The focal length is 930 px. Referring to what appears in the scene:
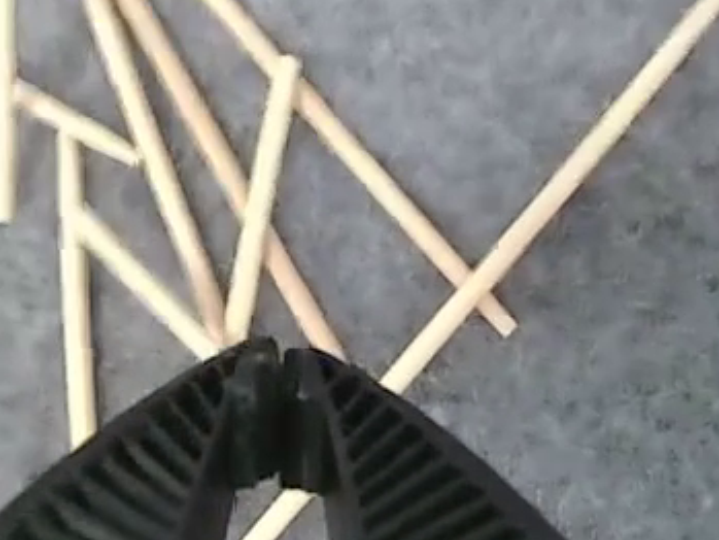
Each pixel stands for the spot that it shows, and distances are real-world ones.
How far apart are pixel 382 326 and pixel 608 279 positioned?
5.5 centimetres

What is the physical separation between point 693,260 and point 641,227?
0.046 ft

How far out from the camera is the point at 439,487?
0.346ft

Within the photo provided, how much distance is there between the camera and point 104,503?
97mm

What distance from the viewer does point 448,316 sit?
8.67 inches

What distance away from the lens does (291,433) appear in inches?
4.95

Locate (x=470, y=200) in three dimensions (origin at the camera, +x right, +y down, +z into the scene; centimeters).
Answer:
(2.7, -1.7, 22.8)

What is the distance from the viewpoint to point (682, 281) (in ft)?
0.729

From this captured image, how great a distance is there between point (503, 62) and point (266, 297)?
83mm

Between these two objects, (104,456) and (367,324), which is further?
(367,324)

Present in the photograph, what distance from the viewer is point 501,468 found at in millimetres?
221

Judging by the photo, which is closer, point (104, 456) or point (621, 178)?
point (104, 456)

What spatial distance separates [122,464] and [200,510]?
0.010 metres

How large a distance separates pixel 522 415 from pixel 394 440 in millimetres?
116

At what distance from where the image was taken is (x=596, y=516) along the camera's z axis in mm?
218

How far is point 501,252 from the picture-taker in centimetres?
22.1

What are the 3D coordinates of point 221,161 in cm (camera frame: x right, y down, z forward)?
(-3.4, -2.7, 22.9)

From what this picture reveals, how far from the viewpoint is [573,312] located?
0.732 feet

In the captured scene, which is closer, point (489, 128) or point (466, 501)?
point (466, 501)

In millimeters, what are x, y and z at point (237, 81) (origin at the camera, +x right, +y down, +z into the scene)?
(-31, -48, 235)

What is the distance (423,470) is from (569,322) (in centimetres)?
12.6
